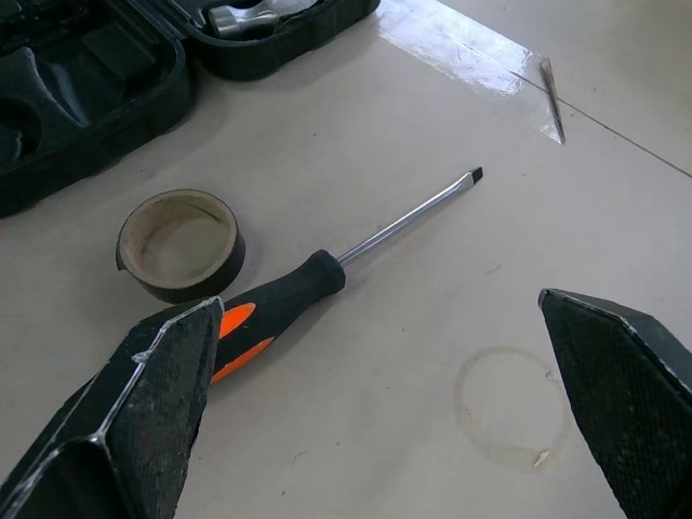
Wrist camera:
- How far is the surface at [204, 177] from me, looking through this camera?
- 214 mm
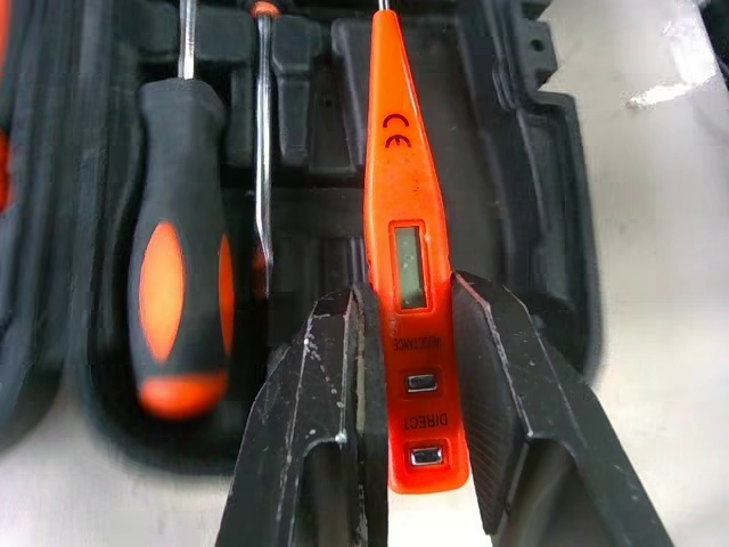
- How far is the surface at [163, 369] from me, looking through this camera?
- 103 mm
